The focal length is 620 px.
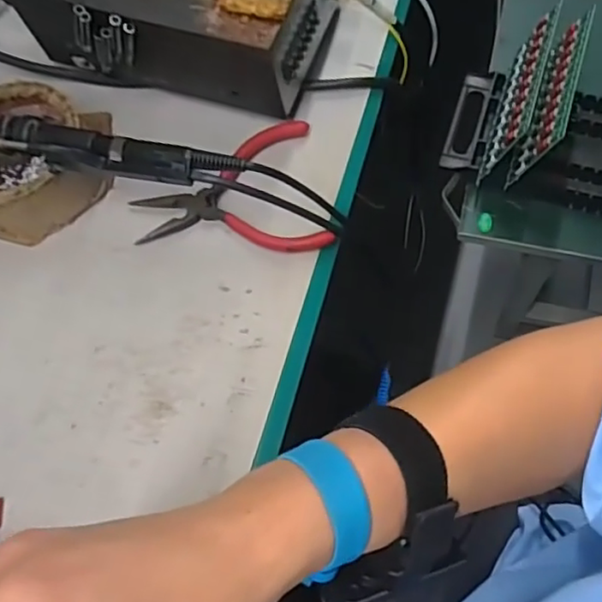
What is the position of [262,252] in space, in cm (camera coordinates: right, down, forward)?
(-2.2, -3.0, 39.4)

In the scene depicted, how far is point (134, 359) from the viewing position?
1.255 feet

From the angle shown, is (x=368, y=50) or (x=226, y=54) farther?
(x=368, y=50)

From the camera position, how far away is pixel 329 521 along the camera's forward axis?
240 mm

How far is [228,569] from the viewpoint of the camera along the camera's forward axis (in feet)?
0.722

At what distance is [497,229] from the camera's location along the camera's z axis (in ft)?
2.193

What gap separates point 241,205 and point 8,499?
212mm

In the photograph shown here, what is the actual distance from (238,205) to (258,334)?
8.5 centimetres

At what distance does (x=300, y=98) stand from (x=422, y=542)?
11.69 inches

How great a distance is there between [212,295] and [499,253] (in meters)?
0.771

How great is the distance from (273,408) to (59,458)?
0.121 meters

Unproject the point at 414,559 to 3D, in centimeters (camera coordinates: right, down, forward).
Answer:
(5.2, 11.5, 27.0)

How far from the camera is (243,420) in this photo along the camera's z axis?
0.363 metres

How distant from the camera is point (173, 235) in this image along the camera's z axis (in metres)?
0.405

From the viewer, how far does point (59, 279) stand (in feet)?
1.327

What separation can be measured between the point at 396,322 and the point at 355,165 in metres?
0.320

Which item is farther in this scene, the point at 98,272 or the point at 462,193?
the point at 462,193

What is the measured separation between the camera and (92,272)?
0.404 m

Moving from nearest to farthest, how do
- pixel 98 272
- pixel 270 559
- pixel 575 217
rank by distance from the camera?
pixel 270 559
pixel 98 272
pixel 575 217

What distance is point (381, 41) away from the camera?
1.429 feet

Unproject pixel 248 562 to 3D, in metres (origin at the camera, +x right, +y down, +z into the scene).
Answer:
(-0.017, 0.093, 0.224)

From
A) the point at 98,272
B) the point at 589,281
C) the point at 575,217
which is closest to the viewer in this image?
the point at 98,272

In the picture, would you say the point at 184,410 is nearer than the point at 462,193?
Yes
